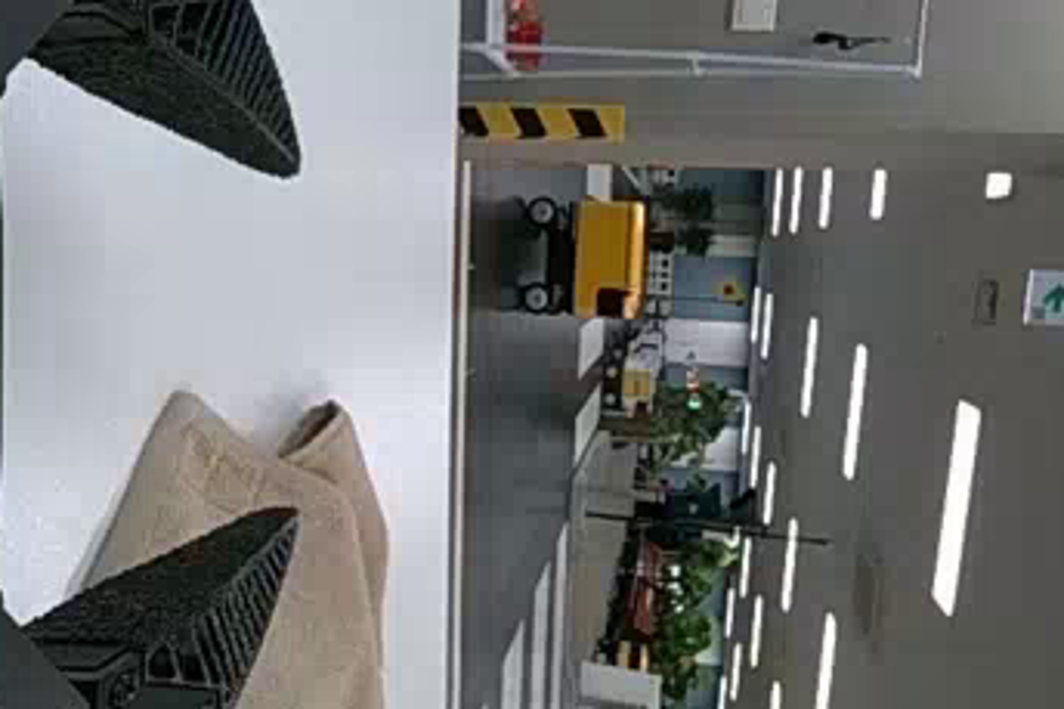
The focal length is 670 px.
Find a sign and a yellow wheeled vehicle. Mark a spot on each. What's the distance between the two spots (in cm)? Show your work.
Sign: at (1062, 289), depth ~ 272.3 cm
Yellow wheeled vehicle: at (592, 289), depth ~ 417.6 cm
Gap in the image plane ~ 187.1 cm
Depth gap = 417.6 - 272.3 = 145.3 cm
Distance = sqrt(gap in the image plane**2 + depth gap**2) = sqrt(187.1**2 + 145.3**2) = 236.9 cm
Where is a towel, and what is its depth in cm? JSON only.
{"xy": [205, 478], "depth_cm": 30.0}
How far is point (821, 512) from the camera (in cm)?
748.9
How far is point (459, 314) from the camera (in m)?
3.17
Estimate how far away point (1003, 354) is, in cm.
350.7
